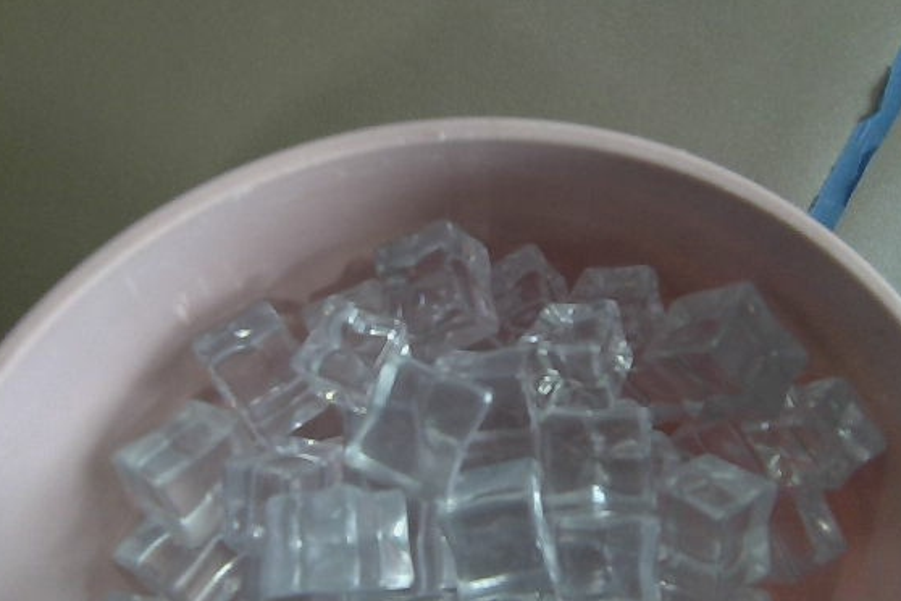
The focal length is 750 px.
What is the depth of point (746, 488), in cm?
16.6
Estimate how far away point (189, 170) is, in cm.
21.1
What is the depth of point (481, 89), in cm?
21.9
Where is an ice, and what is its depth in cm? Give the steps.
Position in the image: (246, 356)
Edge pixels: (229, 321), (296, 428)
Size in the image = √((296 − 229)² + (428 − 321)²) = 126 px
Actual size ≈ 2.9 cm
Depth = focal length × actual size / size in the image = 750 × 2.9 / 126 = 17.3 cm
